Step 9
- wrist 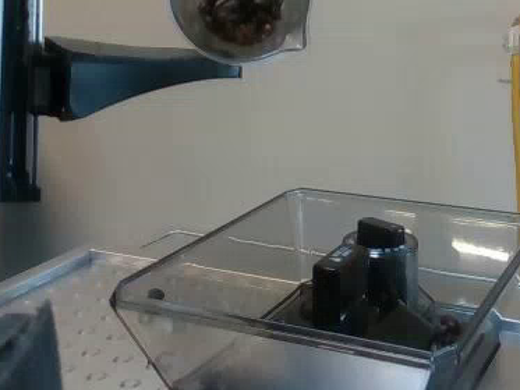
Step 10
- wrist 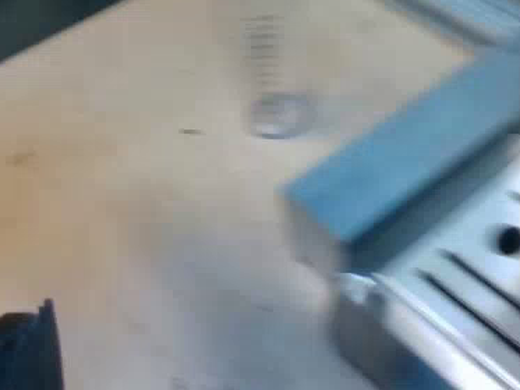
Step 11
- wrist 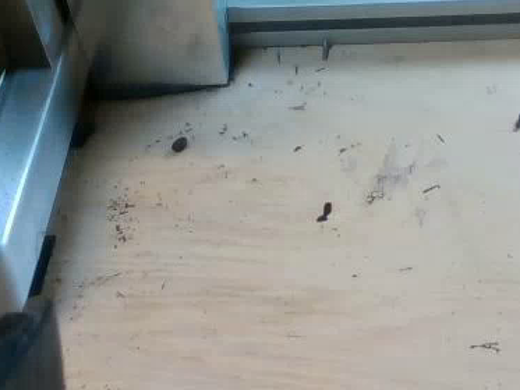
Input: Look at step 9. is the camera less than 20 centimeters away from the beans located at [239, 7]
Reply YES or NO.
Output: NO
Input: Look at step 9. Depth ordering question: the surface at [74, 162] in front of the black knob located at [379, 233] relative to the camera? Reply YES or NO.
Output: NO
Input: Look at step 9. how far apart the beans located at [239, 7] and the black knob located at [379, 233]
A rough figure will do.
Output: 28 centimeters
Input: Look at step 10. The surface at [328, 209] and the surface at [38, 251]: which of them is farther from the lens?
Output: the surface at [38, 251]
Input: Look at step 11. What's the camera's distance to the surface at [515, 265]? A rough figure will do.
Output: 39 centimeters
